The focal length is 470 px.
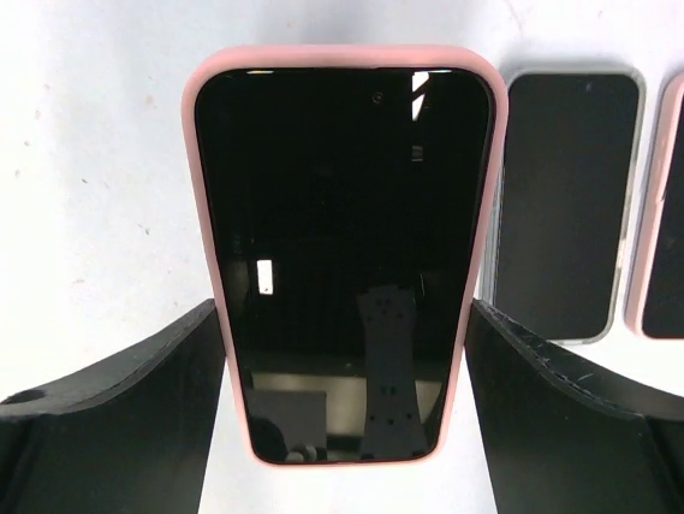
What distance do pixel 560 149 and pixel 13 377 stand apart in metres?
0.32

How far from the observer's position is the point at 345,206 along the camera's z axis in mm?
124

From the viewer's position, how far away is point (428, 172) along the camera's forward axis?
0.394 ft

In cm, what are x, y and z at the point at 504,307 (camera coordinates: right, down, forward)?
(9.2, 2.8, 26.3)

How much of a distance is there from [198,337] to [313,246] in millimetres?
38

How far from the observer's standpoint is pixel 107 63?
22.5 cm

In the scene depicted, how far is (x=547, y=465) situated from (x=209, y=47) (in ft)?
0.73

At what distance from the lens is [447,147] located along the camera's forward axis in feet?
0.38

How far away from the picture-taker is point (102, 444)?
7.2cm

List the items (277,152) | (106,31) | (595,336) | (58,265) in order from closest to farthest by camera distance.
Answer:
(277,152) < (106,31) < (58,265) < (595,336)

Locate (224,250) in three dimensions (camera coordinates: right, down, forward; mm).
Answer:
(-32, -2, 129)

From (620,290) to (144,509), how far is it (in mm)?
272

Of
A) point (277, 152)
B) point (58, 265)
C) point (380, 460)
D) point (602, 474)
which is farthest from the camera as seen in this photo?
point (58, 265)

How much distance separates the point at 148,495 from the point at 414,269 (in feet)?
0.28

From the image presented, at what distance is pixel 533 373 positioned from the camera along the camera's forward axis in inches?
3.53

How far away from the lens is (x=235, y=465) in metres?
0.29

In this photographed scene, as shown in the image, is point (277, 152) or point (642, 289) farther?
point (642, 289)

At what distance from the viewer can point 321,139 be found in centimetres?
11.5

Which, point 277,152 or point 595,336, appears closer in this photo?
point 277,152

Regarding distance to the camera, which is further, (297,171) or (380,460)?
(380,460)

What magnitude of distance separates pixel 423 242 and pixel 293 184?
39 mm

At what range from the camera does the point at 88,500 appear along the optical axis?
7.1 cm

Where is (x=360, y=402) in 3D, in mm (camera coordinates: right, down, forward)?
(6, 49, 159)
